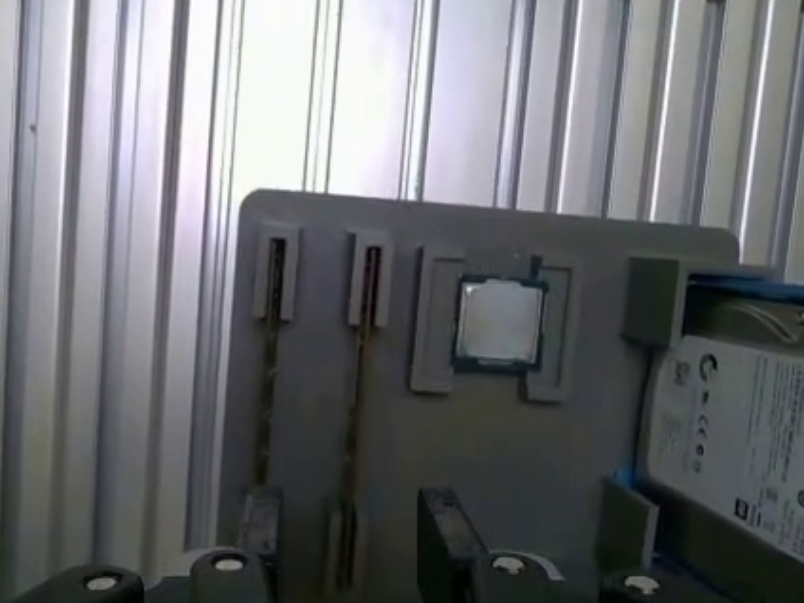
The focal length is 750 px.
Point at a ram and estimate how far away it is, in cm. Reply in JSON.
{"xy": [355, 399], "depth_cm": 30.1}
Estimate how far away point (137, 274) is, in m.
0.30
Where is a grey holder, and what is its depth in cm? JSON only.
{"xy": [581, 418], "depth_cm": 30.8}
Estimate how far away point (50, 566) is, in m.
0.32
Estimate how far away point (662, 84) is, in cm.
30.5
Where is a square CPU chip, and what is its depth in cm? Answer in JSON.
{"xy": [501, 323], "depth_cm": 29.2}
